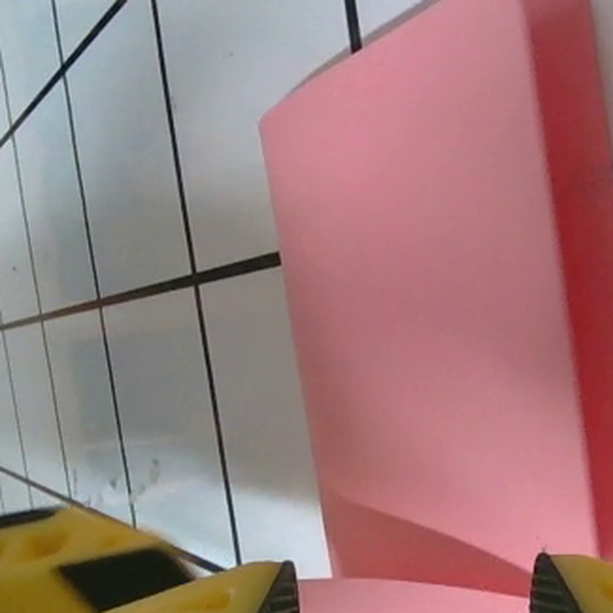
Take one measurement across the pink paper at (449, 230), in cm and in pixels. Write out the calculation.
Real size ≈ 11.1 cm
Endpoints: (417, 16), (504, 591)
Apparent size = sqrt((504 - 417)^2 + (591 - 16)^2) = 582 px
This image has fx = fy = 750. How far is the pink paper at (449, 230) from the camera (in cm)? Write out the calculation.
Depth = focal length * real size / apparent size = 750 * 11.1 / 582 = 14.3 cm
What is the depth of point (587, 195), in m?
0.121
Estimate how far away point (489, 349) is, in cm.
13.8
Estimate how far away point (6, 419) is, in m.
0.505
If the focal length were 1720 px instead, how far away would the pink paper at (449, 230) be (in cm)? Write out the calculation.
Depth = focal length * real size / apparent size = 1720 * 11.1 / 582 = 32.8 cm
